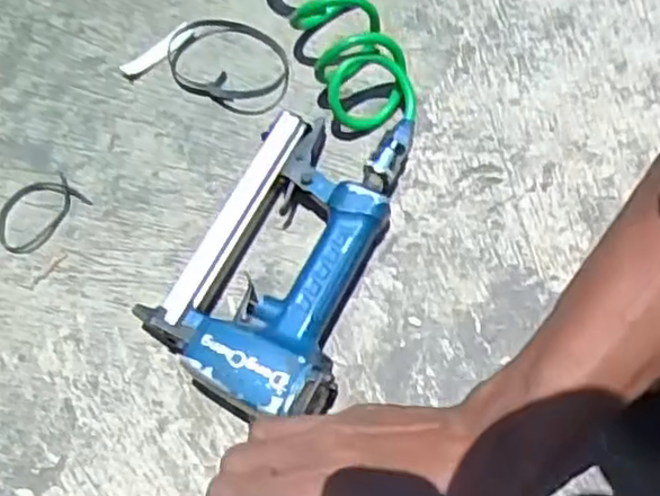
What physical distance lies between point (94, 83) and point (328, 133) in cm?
18.9

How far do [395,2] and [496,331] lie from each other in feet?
0.886

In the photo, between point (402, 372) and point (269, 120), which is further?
point (269, 120)

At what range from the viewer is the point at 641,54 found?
1.934 feet

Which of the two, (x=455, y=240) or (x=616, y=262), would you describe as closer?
(x=616, y=262)

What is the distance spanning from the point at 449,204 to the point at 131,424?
0.270 meters

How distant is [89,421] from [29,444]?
4.2cm

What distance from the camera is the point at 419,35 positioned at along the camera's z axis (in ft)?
1.977

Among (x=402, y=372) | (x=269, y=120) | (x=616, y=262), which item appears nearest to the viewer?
(x=616, y=262)

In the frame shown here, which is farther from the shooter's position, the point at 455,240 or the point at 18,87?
the point at 18,87

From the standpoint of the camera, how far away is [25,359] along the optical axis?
0.543 meters

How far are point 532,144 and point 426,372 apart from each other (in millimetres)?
187

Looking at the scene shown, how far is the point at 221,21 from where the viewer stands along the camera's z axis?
2.003 feet

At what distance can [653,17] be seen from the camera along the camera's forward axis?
59.9 cm

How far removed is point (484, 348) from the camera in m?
0.528

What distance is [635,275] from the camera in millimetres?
316

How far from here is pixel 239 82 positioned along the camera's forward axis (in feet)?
1.951

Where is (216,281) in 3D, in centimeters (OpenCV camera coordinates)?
(-7.8, 2.3, 53.7)

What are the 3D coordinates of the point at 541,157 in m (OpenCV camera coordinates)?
(0.155, -0.066, 0.568)

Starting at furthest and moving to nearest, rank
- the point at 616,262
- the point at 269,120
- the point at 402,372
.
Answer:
1. the point at 269,120
2. the point at 402,372
3. the point at 616,262

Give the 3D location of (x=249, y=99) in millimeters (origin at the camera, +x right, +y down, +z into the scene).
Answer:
(-61, -112, 591)

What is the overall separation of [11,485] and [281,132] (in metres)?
0.302

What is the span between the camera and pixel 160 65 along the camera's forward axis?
1.989ft
